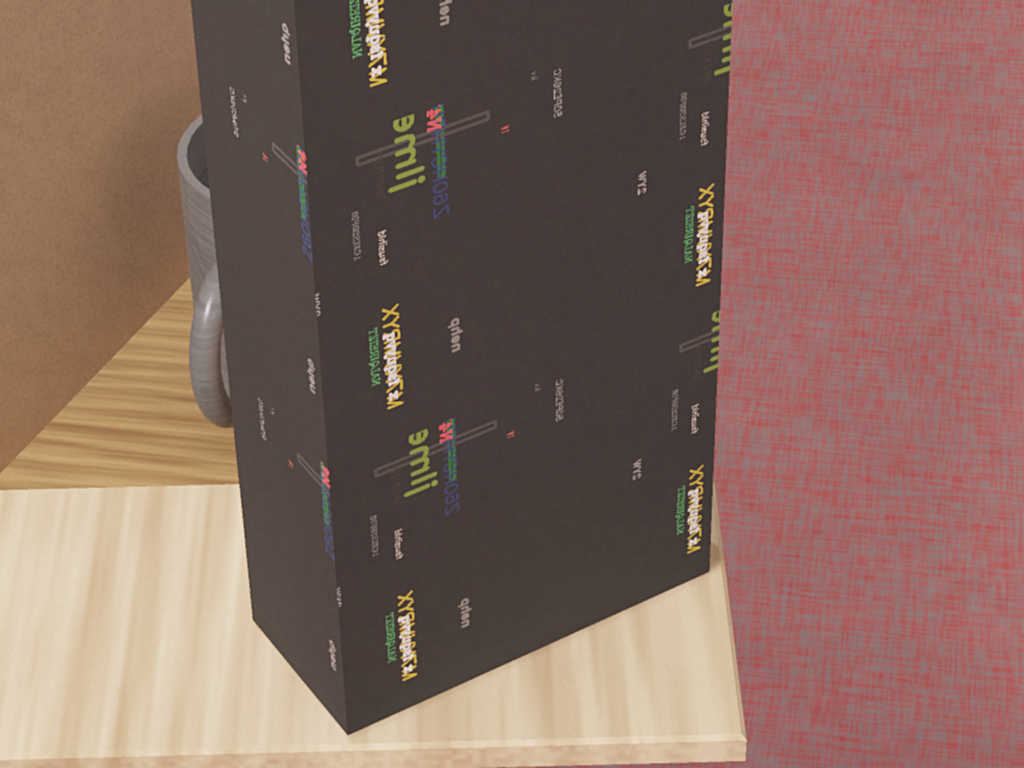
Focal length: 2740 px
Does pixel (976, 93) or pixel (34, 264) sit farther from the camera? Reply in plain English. pixel (976, 93)
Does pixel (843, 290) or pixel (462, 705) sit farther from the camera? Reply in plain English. pixel (843, 290)
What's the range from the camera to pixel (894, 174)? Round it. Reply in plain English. That's 232 centimetres.
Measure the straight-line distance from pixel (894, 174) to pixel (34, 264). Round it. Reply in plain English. Looks like 153 centimetres.
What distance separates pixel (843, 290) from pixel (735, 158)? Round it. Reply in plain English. Somewhere around 21 centimetres.
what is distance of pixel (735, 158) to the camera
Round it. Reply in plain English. Pixel (735, 158) sits about 235 centimetres away.
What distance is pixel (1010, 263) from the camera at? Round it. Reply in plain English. Maybe 222 centimetres.
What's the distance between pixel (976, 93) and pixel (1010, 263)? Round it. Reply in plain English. Around 26 centimetres.
